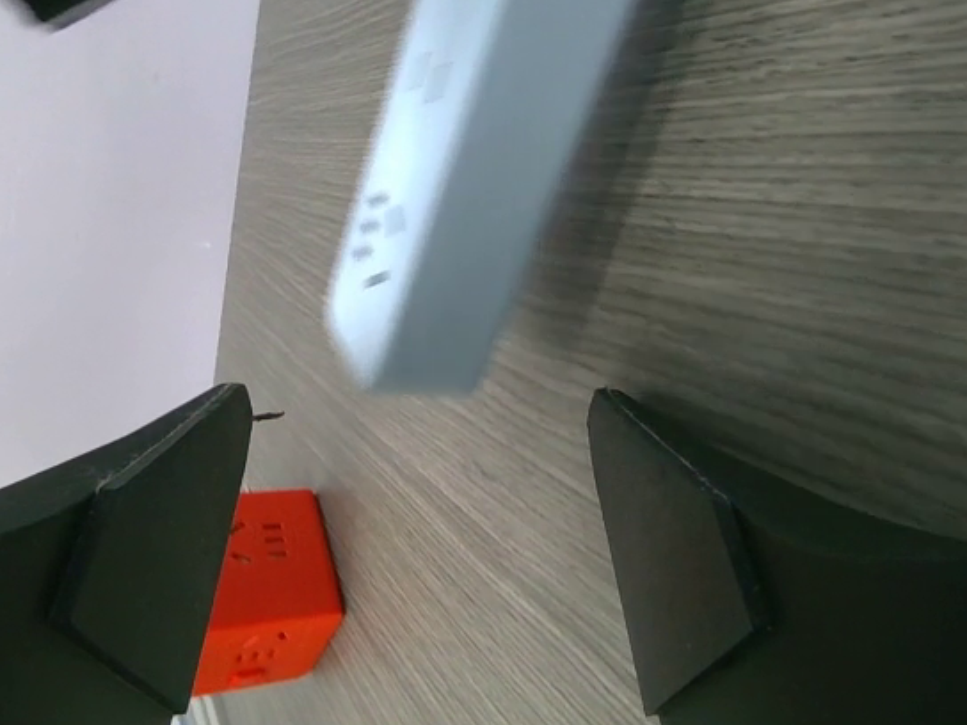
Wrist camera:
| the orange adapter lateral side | left |
